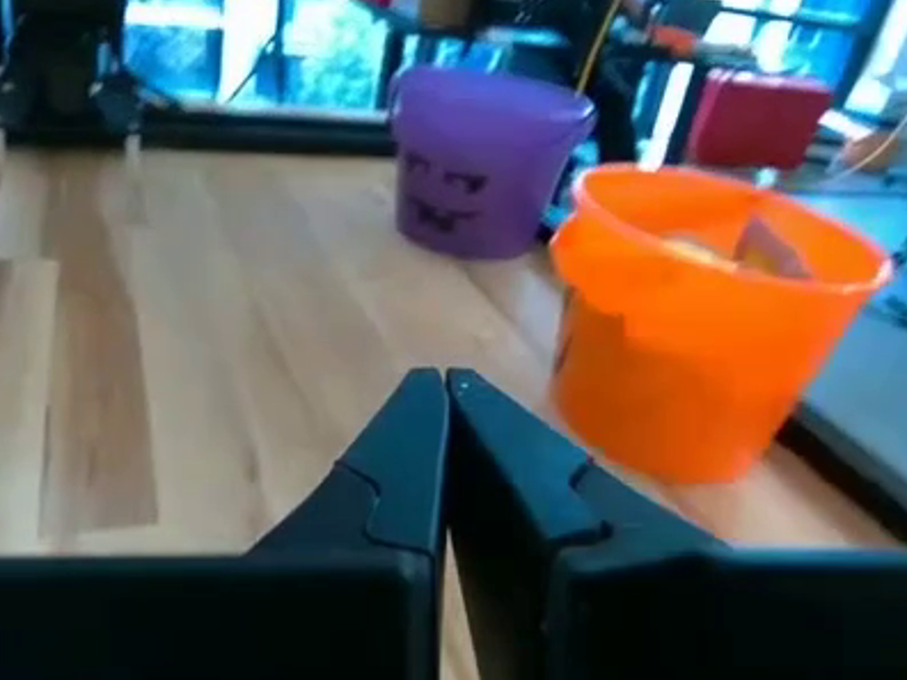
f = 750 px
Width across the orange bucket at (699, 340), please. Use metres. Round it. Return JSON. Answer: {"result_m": 0.13}
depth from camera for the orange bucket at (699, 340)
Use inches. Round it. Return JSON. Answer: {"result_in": 12}
